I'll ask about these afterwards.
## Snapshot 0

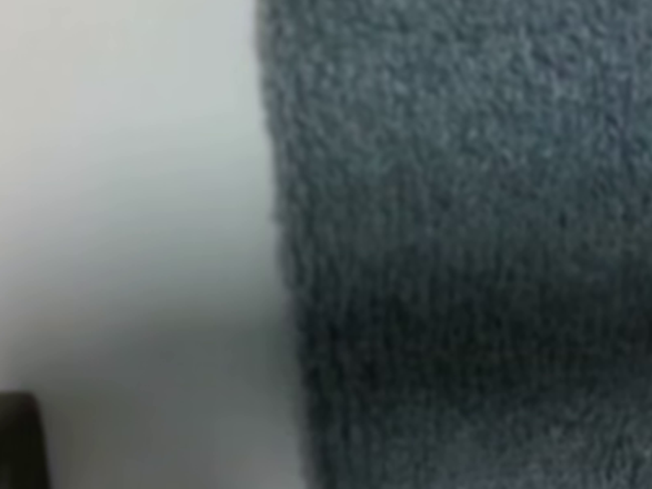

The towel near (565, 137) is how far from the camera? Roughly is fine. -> 4 inches
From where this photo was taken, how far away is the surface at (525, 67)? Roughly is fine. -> 4 inches
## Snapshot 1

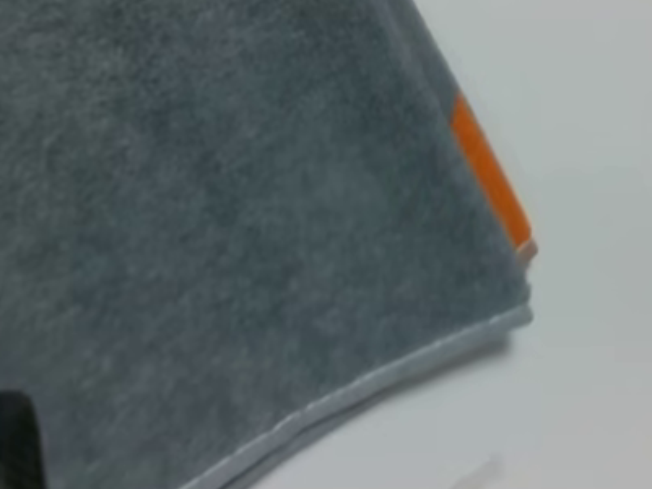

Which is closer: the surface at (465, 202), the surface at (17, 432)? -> The surface at (17, 432)
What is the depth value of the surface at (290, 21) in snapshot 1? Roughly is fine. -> 10 inches
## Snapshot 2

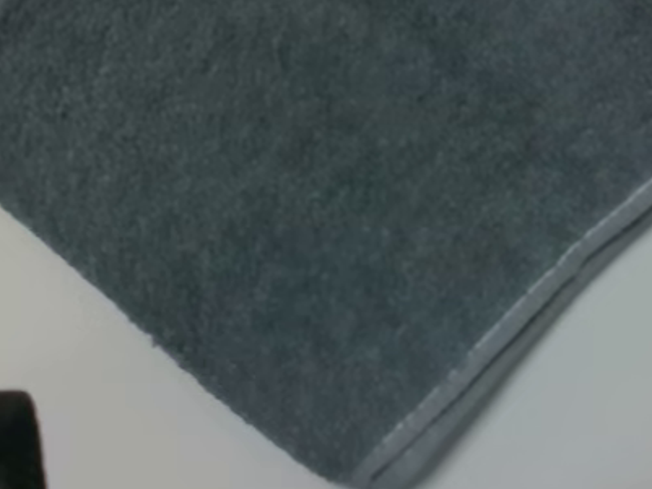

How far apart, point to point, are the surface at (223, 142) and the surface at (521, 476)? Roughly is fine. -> 5 inches
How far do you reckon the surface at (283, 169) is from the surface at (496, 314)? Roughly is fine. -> 3 inches
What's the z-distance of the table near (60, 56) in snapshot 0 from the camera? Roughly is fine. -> 4 inches
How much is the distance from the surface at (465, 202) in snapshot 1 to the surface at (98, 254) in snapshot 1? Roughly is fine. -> 4 inches
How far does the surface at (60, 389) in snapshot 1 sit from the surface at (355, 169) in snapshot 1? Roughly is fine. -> 4 inches
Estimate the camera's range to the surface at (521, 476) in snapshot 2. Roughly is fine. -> 11 inches
